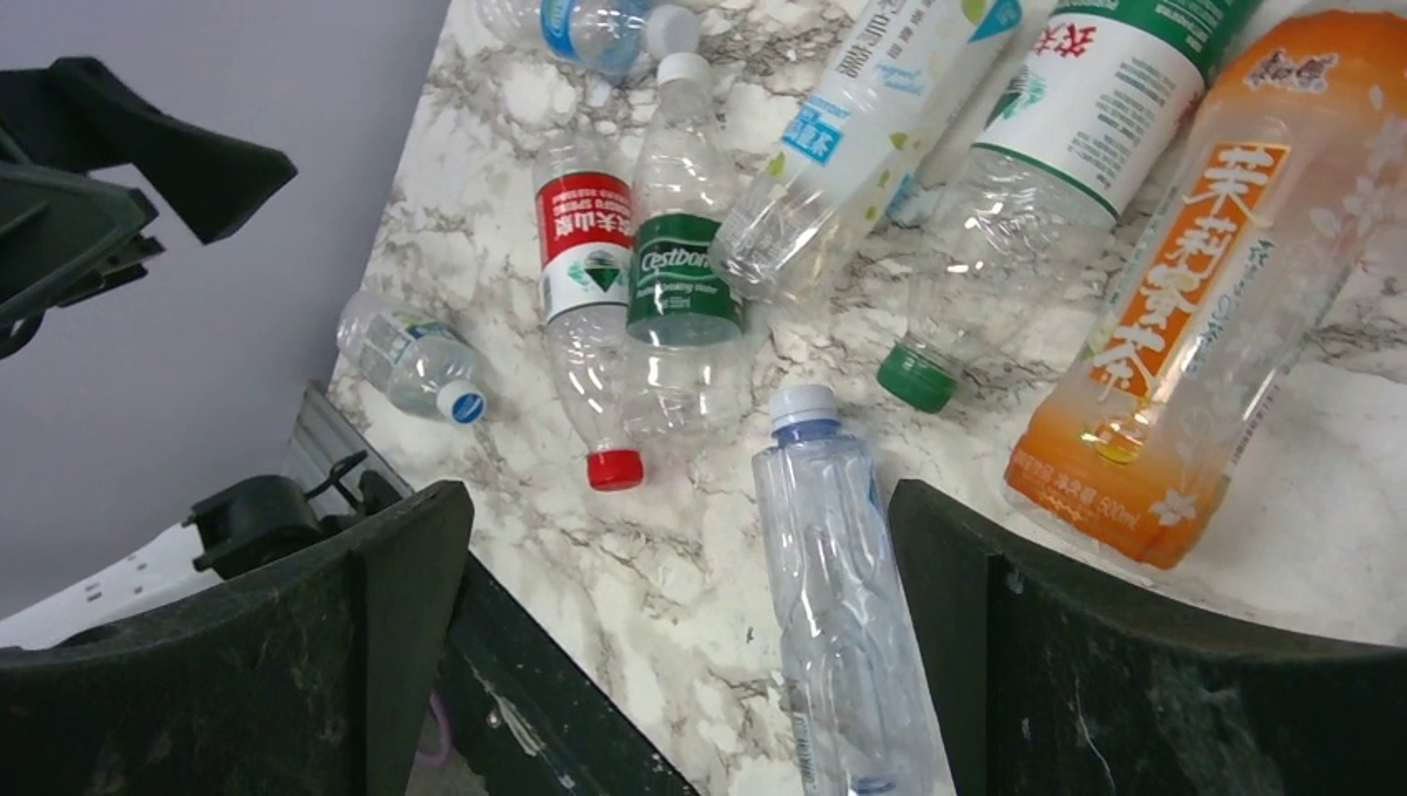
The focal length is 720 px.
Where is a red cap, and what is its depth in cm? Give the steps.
Position in the image: (613, 468)
Endpoints: (588, 470), (642, 470)
Size in pixels = 642 - 588 = 54 px
Real size: about 3.1 cm
Depth = focal length * real size / size in pixels = 720 * 3.1 / 54 = 41.3 cm
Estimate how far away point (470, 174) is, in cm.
63.3
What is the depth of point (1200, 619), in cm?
7.7
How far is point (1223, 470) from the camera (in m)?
0.224
